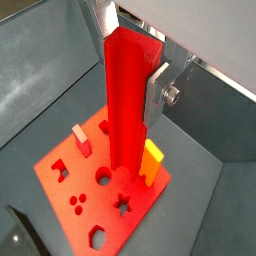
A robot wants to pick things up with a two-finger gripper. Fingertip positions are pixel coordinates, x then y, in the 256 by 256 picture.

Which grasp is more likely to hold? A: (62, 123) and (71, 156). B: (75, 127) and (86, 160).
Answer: B

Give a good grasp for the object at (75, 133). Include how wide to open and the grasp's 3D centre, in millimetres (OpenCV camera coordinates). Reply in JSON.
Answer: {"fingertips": [[75, 149], [88, 136]], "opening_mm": 39, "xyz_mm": [-102, 26, 370]}

